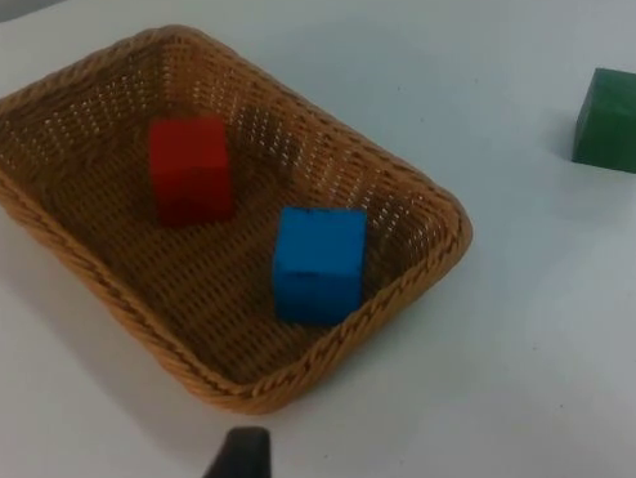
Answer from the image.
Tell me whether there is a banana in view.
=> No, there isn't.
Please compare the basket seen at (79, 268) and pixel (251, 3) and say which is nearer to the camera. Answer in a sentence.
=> When the basket seen at (79, 268) and pixel (251, 3) are compared by distance to the camera, the closer is the basket seen at (79, 268).
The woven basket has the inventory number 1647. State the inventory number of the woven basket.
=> It is 1647.
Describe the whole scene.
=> A brown wicker basket sits on a pale surface with a red block and a blue block inside it. A green block lies outside the basket at the right edge, and a blurry dark shape shows at the bottom of the photo.
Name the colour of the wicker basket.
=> The wicker basket is brown.
